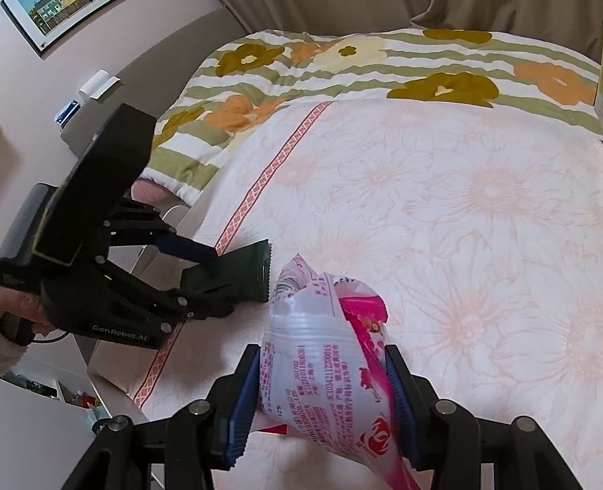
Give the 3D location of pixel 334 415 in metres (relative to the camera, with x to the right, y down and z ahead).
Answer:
(0.010, 0.055, 0.080)

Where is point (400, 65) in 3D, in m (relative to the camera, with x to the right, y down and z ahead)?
(0.294, -0.573, 0.723)

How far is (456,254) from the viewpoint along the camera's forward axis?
16.5cm

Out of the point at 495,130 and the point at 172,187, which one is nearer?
the point at 495,130

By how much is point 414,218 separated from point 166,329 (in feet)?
0.589

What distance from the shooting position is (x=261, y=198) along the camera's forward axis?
0.272 meters

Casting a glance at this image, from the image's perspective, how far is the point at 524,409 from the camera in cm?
9.7

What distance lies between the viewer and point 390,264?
0.593ft

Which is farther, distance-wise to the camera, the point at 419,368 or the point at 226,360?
the point at 226,360

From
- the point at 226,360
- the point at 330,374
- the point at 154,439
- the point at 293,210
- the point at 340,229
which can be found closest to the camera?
the point at 154,439

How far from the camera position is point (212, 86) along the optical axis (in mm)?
977

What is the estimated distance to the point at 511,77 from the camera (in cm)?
52.5

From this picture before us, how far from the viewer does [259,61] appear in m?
1.012

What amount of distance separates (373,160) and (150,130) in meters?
0.189

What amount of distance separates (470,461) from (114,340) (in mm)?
171

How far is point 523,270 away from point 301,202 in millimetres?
183

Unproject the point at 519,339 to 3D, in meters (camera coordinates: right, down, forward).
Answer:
(0.124, 0.050, 0.119)

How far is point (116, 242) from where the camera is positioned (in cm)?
18.7

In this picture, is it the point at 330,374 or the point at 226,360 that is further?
the point at 226,360

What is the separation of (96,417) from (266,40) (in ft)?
5.711

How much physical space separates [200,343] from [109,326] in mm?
96

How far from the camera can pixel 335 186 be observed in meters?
0.242

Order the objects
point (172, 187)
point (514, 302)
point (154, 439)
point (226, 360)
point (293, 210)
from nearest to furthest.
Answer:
point (154, 439), point (514, 302), point (226, 360), point (293, 210), point (172, 187)
